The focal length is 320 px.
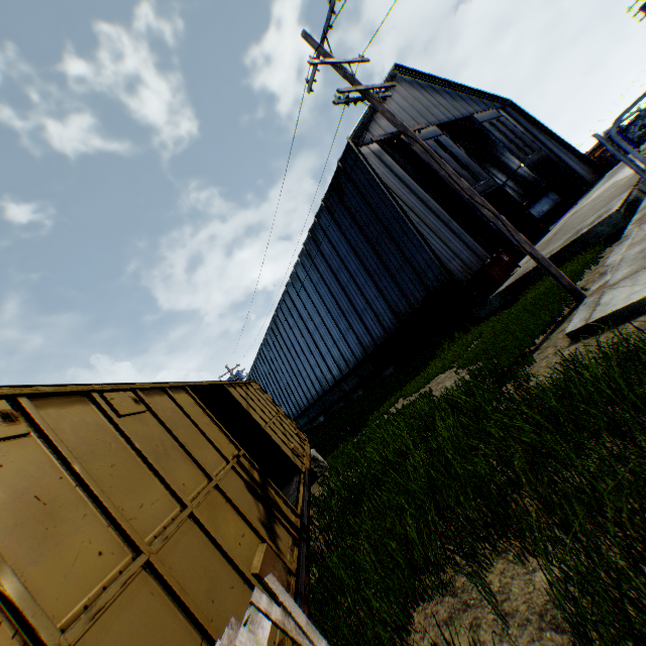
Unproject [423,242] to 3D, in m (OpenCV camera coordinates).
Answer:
(4.78, -3.82, 15.38)

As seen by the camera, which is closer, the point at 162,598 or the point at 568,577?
the point at 568,577

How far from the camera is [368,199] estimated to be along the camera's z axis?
17562 mm

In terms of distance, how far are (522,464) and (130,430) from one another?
4051 millimetres

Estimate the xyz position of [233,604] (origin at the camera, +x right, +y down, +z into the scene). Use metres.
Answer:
(-0.77, 2.42, 2.78)

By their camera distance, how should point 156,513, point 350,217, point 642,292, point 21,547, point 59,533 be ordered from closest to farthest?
point 21,547
point 59,533
point 156,513
point 642,292
point 350,217

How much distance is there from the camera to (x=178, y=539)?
2.83 meters

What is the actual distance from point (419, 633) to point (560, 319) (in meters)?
6.66

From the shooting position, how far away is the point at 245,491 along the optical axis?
15.4 ft

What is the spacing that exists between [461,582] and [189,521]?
2.60 meters

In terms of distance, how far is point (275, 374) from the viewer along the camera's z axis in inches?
1526

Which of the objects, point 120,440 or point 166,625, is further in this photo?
point 120,440

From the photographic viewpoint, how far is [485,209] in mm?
7574

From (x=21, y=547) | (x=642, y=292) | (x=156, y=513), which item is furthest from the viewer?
(x=642, y=292)

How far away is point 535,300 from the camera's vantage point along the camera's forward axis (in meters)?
9.48

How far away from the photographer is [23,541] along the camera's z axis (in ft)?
6.00

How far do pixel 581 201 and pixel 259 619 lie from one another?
28.9 metres

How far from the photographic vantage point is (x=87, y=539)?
2.15 m

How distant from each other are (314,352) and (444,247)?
1526 centimetres

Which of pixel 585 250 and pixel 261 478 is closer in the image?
pixel 261 478

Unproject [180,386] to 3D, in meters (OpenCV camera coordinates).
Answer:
(-2.51, 1.11, 5.67)

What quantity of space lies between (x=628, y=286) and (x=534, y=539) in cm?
507

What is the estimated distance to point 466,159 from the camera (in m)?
21.6
